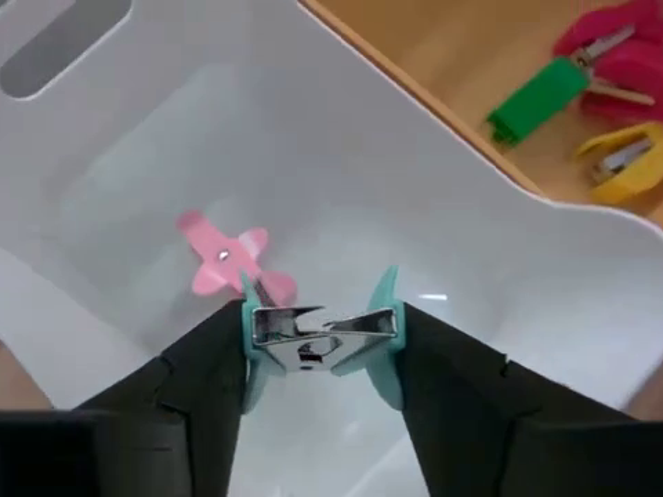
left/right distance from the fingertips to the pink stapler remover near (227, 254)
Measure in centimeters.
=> For the pink stapler remover near (227, 254): 3 centimeters left.
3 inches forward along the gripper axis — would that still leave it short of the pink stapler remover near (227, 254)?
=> No
